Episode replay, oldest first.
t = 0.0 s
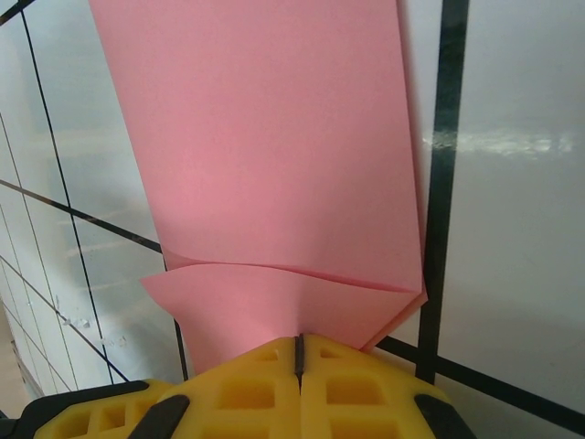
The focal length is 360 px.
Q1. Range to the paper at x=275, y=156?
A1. approximately 8.5 cm

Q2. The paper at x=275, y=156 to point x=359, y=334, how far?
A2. approximately 4.6 cm

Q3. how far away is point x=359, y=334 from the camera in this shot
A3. approximately 8.2 cm

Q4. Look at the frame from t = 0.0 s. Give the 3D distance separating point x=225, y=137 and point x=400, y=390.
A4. approximately 7.1 cm

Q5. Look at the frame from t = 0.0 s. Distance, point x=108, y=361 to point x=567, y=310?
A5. approximately 24.9 cm

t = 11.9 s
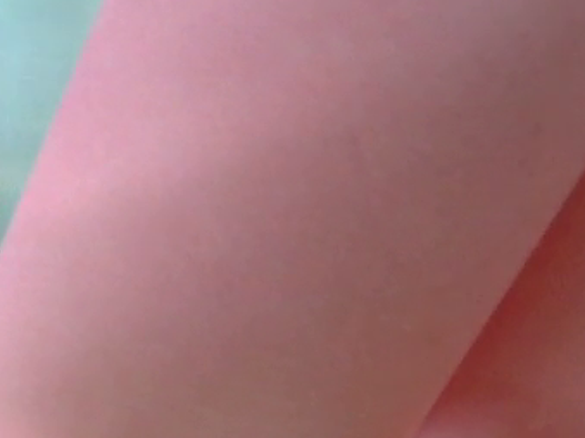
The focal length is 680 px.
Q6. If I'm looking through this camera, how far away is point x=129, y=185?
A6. approximately 7.9 cm

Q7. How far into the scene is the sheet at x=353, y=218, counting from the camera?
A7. approximately 8.0 cm

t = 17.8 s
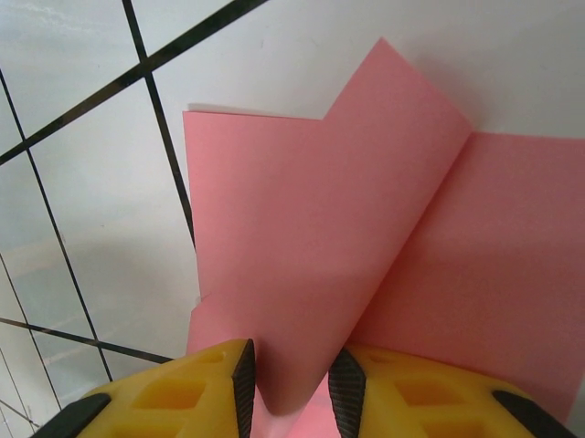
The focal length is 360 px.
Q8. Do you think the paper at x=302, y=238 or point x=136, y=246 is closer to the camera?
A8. the paper at x=302, y=238

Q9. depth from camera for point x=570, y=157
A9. approximately 5.4 cm

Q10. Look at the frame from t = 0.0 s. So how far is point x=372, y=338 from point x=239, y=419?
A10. approximately 3.5 cm

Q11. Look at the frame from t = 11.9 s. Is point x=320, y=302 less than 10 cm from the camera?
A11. yep

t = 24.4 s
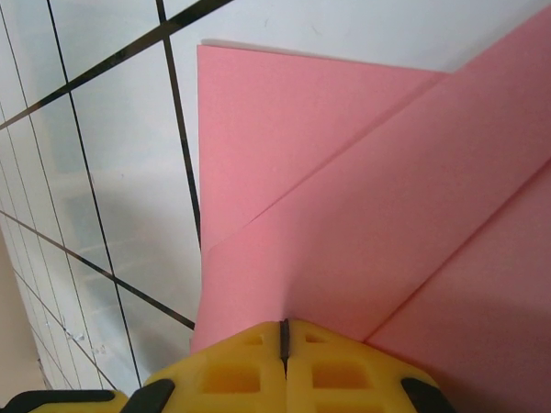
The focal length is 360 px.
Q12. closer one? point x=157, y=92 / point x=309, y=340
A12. point x=309, y=340

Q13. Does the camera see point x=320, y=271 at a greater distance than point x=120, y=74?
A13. nope

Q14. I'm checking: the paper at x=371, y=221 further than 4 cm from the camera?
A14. yep

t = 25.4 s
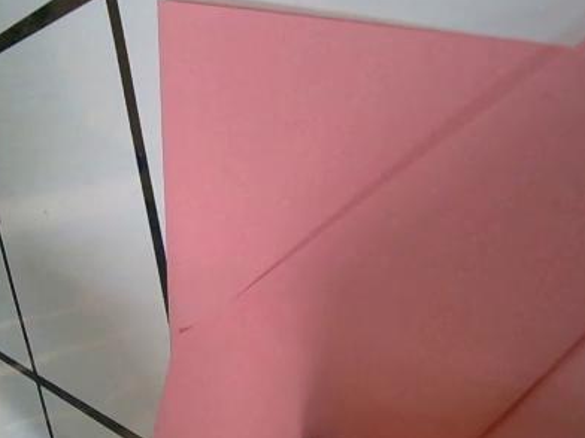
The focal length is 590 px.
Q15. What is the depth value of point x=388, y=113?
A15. approximately 6.8 cm

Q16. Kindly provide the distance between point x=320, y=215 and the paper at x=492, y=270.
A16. approximately 2.5 cm

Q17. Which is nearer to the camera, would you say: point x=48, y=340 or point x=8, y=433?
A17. point x=48, y=340

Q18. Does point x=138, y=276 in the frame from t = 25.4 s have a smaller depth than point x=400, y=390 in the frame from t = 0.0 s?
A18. nope

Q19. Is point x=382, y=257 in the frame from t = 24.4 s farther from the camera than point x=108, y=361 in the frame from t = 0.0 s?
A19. nope

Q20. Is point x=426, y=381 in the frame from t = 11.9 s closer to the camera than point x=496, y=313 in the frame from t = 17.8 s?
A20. nope

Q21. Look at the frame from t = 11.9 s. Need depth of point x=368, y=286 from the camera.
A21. approximately 8.3 cm

